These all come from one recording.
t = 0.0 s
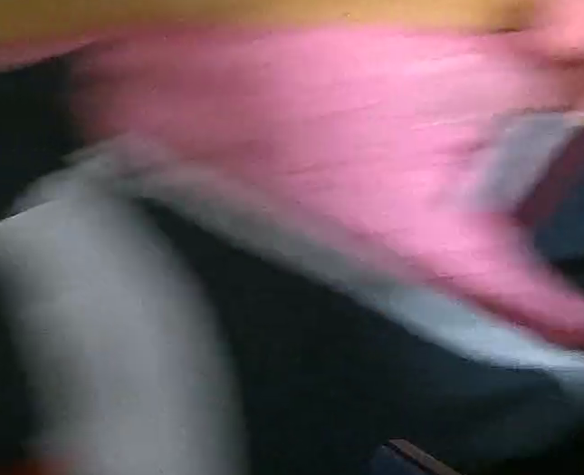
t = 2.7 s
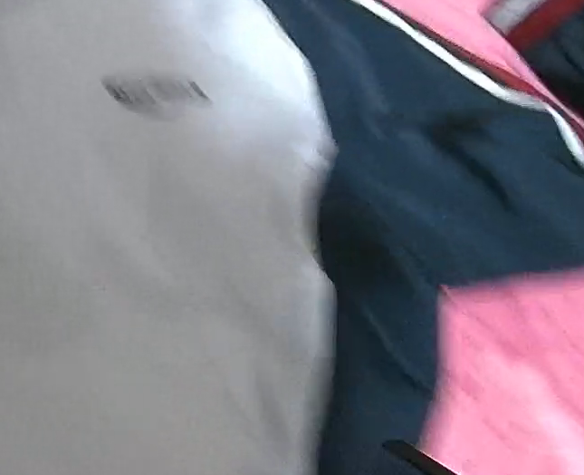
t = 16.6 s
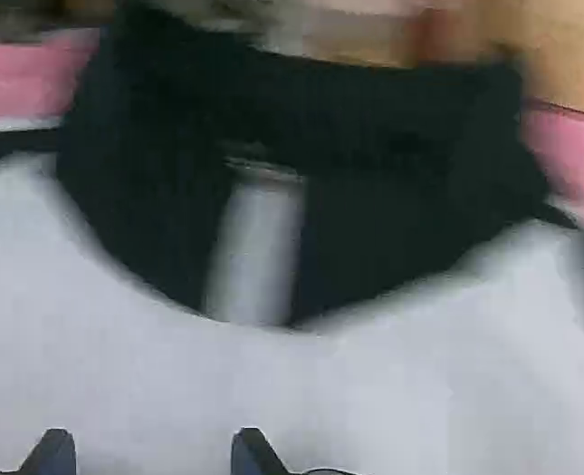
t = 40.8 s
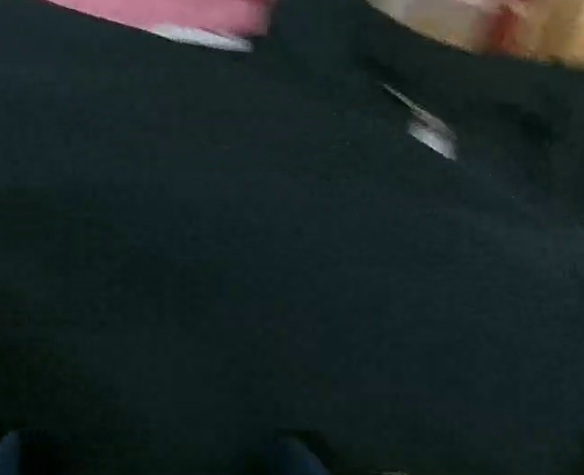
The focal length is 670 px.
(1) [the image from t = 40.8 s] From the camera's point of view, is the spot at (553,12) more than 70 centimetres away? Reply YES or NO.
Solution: NO
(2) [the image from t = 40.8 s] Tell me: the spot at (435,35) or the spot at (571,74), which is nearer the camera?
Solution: the spot at (571,74)
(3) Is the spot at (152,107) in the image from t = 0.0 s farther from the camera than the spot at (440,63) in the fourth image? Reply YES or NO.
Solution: YES
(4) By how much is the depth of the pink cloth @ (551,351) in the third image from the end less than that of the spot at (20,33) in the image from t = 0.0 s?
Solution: 8.8 centimetres
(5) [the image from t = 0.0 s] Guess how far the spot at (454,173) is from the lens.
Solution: around 37.6 centimetres
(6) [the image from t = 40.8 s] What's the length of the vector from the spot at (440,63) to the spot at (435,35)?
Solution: around 6.7 centimetres
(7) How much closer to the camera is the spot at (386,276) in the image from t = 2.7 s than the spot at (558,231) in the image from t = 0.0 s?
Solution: 4.6 centimetres
